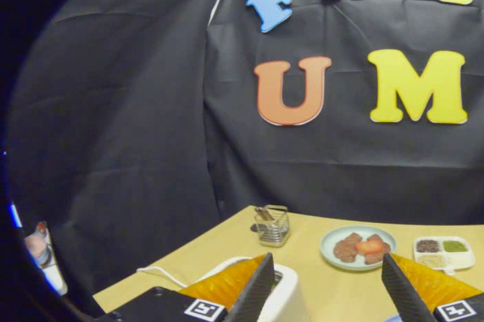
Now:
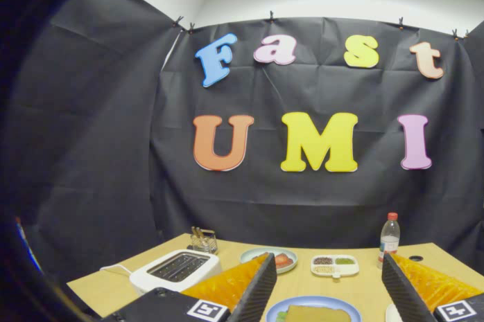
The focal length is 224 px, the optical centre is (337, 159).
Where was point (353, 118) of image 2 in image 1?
[459, 58]
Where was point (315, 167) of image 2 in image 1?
[414, 116]
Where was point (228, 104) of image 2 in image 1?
[296, 47]
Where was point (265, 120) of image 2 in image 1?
[346, 60]
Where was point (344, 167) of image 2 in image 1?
[451, 117]
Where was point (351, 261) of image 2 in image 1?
[462, 246]
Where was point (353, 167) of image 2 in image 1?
[463, 118]
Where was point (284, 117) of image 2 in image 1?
[371, 55]
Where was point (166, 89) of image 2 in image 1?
[216, 42]
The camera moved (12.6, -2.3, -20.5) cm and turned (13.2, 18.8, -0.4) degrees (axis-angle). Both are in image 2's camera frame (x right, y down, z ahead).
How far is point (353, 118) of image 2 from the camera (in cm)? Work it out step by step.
Same point in image 1: (459, 58)
Lens distortion: too large to triangulate
Estimated depth ~ 103.9 cm
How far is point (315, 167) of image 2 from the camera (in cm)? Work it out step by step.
Same point in image 1: (414, 116)
Lens distortion: too large to triangulate
Estimated depth ~ 100.4 cm
